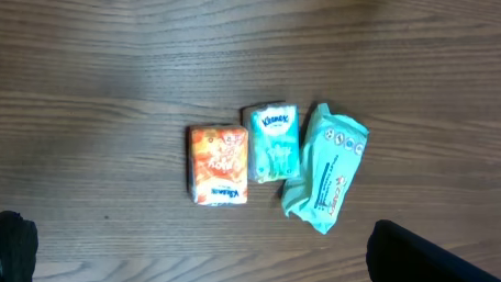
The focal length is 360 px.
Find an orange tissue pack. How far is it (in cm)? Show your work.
Position in the image: (218, 142)
Edges: (218, 126), (218, 204)
Size in pixels = 204 - 126 = 78 px
Actual size ≈ 7.6 cm
Distance from the camera = focal length * actual size / size in pixels = 360 * 7.6 / 78 = 35.1 cm
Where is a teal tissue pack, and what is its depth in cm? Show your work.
Position in the image: (269, 119)
Edges: (269, 104), (277, 179)
Size in pixels = sqrt((277 - 269)^2 + (179 - 104)^2) = 75 px
Actual size ≈ 7.5 cm
Distance from the camera = focal length * actual size / size in pixels = 360 * 7.5 / 75 = 36.0 cm
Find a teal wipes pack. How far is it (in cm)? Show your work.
Position in the image: (335, 136)
Edges: (303, 219), (345, 116)
Size in pixels = sqrt((345 - 303)^2 + (219 - 116)^2) = 111 px
Actual size ≈ 11.8 cm
Distance from the camera = focal length * actual size / size in pixels = 360 * 11.8 / 111 = 38.3 cm
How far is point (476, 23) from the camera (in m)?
0.424
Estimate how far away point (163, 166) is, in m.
0.349
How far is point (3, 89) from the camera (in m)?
0.303
